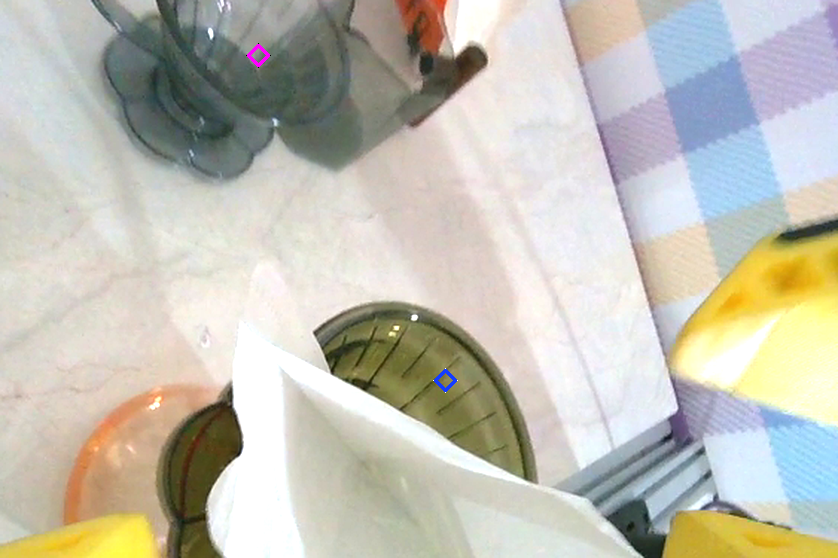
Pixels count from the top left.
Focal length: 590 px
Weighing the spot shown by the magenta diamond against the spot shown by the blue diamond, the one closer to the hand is the spot shown by the blue diamond.
